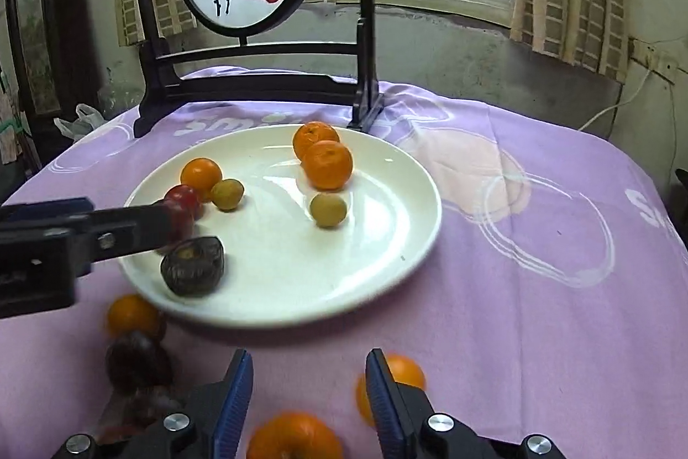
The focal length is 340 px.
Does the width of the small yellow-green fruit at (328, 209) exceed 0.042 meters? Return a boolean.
false
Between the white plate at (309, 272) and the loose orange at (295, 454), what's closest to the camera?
the loose orange
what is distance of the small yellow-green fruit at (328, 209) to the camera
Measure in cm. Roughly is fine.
about 25 centimeters
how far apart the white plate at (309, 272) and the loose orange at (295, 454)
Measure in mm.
about 129 millimeters
